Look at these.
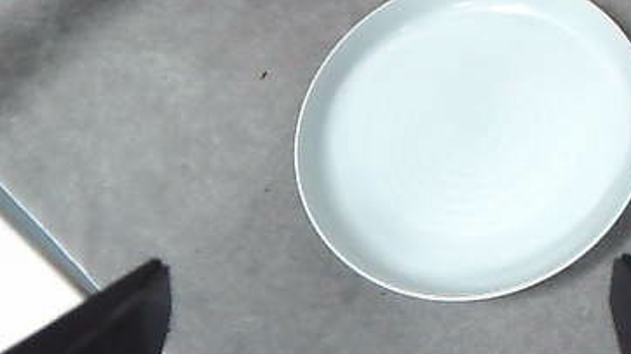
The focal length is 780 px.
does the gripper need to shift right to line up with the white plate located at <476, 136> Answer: yes
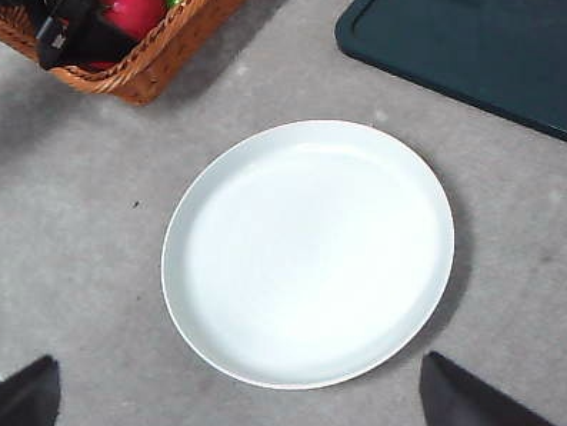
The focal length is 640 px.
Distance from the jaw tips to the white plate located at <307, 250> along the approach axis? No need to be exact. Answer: 271 mm more.
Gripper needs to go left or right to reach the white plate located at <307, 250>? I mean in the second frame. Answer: It's right for the white plate located at <307, 250>.
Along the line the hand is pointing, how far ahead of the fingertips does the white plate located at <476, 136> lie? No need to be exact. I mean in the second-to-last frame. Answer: About 268 mm.
